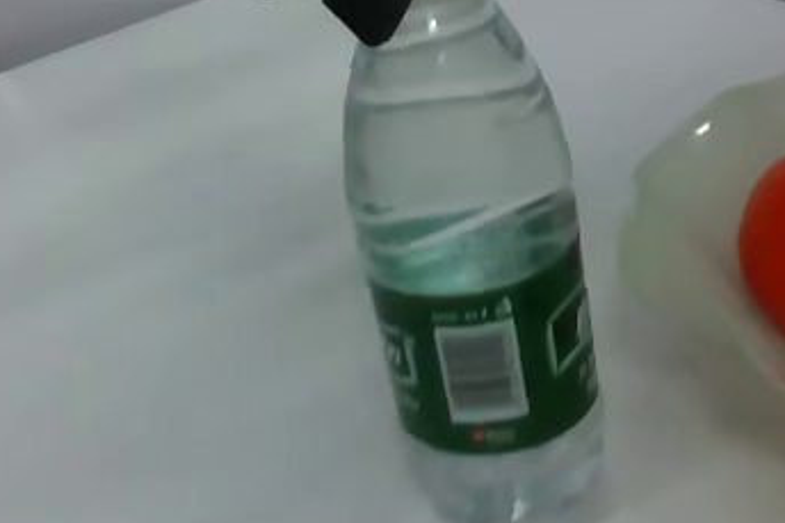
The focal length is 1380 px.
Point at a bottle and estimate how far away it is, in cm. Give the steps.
Pixel: (457, 158)
Opposite edges: (357, 228), (572, 177)
Span in pixels = √((572 - 357)² + (228 - 177)²) = 221 px
True span ≈ 5.9 cm
Distance from the camera = focal length × true span / span in pixels = 1380 × 5.9 / 221 = 36.8 cm
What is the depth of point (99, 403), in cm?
52.1
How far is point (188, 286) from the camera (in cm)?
58.0
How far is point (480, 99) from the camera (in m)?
0.35
